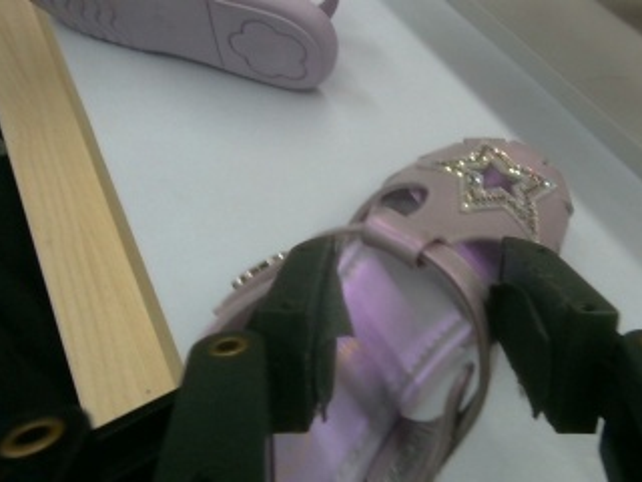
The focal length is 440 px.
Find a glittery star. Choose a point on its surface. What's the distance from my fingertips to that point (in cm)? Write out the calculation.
Where the fingertips would meet: pixel (410, 274), depth ≈ 11.2 cm
Glittery star: pixel (500, 185), depth ≈ 14.4 cm
Forward = object depth - fingertip depth = 14.4 - 11.2 = 3.2 cm
Right of the fingertips ≈ 3.2 cm
Down from the fingertips ≈ -2.7 cm
Straight-line distance = √(forward² + right² + down²) = √(3.2² + 3.2² + (-2.7)²) = 5.3 cm
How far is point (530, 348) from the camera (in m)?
0.08
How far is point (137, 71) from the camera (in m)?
0.22
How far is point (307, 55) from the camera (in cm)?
20.2
